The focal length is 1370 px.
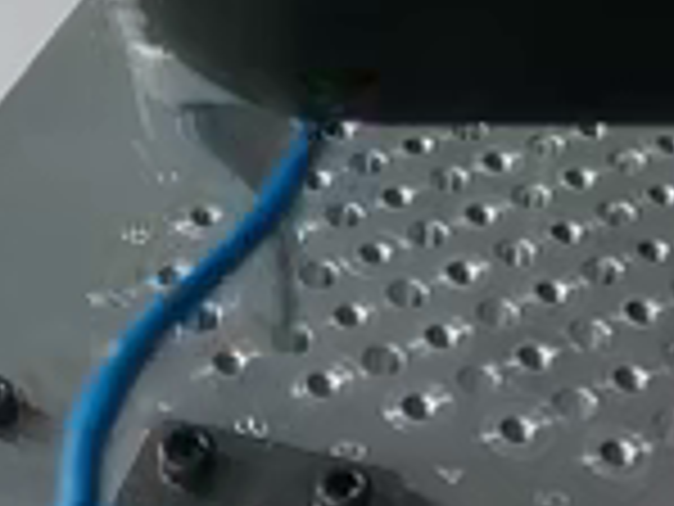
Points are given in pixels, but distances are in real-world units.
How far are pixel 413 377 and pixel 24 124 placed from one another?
121 mm

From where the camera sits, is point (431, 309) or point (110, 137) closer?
point (431, 309)

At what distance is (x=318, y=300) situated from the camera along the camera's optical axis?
0.297m

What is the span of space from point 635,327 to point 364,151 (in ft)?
0.268

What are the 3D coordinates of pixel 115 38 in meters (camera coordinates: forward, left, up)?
(0.364, 0.058, 0.057)

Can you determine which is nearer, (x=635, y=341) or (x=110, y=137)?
(x=635, y=341)

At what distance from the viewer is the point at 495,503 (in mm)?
259

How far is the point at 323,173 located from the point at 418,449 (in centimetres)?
8.4

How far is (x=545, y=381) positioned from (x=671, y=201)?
0.070 metres

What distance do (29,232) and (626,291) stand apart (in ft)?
0.437

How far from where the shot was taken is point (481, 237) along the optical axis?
12.30 inches

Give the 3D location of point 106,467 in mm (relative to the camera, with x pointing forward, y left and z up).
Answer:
(262, 43, -40)

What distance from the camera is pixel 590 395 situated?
0.917 feet

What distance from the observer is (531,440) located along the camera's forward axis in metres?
0.271

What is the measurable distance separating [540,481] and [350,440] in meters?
0.038

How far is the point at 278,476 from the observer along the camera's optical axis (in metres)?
0.257

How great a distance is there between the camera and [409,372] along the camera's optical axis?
0.282 metres

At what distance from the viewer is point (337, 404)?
0.276 m

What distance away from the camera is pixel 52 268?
0.303 meters

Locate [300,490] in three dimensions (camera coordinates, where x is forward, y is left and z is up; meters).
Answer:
(0.255, 0.007, -0.044)
